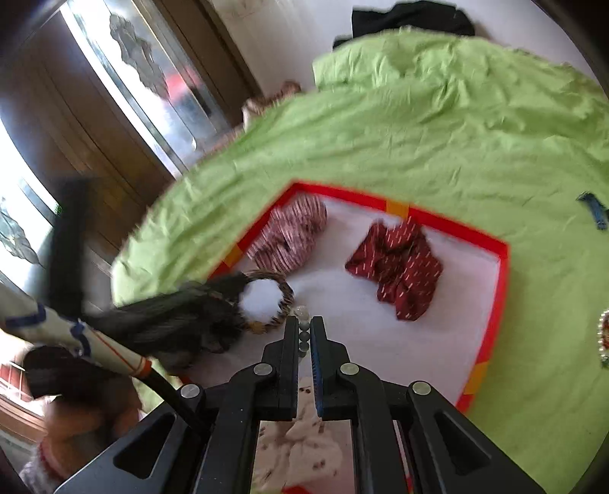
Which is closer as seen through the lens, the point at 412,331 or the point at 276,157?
the point at 412,331

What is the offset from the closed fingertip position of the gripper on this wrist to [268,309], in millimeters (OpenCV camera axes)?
(-30, 8, 83)

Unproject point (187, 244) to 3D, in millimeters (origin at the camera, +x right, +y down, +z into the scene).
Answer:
(-167, -27, 315)

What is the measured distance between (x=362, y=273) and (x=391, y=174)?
6.87 inches

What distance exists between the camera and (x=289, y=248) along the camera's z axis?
226 millimetres

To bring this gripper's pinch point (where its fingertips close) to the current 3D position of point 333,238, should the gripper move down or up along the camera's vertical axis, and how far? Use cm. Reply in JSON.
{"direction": "up", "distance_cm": 6.1}

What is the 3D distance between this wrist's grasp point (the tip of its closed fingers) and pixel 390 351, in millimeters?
82

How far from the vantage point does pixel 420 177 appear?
0.859ft

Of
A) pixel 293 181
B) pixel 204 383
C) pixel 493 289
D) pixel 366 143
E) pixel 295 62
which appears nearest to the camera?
pixel 493 289

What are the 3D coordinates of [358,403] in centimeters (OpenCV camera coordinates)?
(1.8, 4.3, 6.1)

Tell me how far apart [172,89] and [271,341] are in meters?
1.023

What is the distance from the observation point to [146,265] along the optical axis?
33.5cm

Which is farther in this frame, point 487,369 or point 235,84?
point 235,84

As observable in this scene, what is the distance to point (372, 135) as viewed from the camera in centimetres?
34.2

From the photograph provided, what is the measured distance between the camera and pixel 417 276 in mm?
159

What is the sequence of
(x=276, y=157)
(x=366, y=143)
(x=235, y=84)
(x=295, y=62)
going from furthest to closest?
1. (x=235, y=84)
2. (x=295, y=62)
3. (x=276, y=157)
4. (x=366, y=143)

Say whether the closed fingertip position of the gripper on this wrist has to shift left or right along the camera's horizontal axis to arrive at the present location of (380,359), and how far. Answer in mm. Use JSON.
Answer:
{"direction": "right", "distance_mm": 60}

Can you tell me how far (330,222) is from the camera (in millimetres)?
258

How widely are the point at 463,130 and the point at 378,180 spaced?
22.4 centimetres

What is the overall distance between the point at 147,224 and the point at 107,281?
679 millimetres

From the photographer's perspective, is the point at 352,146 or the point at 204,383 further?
the point at 352,146

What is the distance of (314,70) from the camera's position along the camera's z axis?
0.491m

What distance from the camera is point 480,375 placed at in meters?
0.110

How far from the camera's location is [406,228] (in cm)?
18.4

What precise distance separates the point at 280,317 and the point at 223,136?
1.007 m

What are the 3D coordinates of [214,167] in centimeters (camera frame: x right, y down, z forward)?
(-18.9, -20.8, 45.6)

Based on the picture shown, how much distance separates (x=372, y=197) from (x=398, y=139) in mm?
180
